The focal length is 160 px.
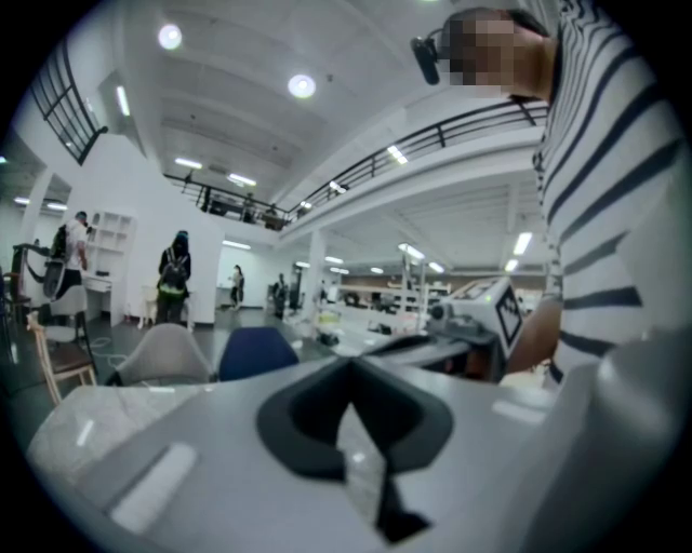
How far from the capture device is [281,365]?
765mm

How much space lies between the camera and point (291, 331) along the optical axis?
366.7 cm

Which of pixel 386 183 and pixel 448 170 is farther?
pixel 386 183

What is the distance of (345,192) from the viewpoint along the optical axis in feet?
8.787

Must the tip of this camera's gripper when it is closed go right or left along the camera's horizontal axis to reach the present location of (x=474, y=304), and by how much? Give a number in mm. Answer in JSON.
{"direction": "right", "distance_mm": 122}

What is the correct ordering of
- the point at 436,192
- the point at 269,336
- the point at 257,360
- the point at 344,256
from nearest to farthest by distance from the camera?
the point at 257,360, the point at 269,336, the point at 436,192, the point at 344,256

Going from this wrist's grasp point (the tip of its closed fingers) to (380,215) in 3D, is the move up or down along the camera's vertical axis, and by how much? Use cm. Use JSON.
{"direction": "up", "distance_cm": 106.0}

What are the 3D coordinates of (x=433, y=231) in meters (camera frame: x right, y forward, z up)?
(1.878, 3.293, 0.996)

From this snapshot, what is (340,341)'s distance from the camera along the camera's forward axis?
330.4 cm

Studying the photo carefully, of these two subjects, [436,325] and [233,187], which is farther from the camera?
[233,187]

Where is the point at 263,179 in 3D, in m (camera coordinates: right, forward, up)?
(-3.886, 6.339, 4.458)

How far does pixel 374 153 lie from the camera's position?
2658 millimetres

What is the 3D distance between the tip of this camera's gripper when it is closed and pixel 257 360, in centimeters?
83.6

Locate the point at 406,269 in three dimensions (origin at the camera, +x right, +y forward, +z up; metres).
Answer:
(0.686, 1.862, 0.084)

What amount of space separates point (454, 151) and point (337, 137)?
3.517 m

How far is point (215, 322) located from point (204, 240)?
1.790 m

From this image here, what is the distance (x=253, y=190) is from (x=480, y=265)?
1059.2 centimetres

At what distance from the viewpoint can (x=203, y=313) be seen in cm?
255.2

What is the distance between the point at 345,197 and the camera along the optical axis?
2.671 m

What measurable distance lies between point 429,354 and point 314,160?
223.91 inches

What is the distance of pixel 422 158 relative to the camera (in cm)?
163.9

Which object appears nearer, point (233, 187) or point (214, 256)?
point (214, 256)

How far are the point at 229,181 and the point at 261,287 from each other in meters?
5.266

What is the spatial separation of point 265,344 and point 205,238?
3.194 metres

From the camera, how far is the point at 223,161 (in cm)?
486.0

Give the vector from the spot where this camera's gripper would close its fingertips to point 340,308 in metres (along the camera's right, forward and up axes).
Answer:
(-0.165, 3.080, -0.581)

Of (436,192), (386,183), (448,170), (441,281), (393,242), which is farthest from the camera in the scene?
(441,281)
